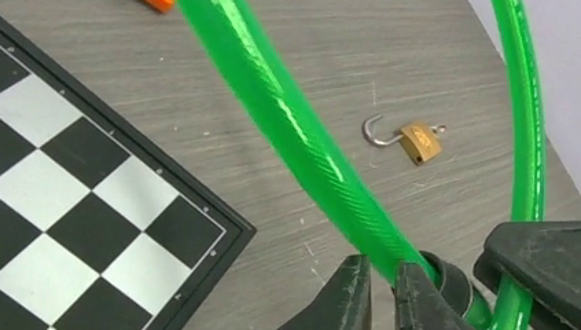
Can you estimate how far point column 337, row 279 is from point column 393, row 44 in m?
~0.502 m

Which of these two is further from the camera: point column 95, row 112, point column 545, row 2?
Point column 545, row 2

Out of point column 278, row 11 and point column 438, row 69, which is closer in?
Point column 278, row 11

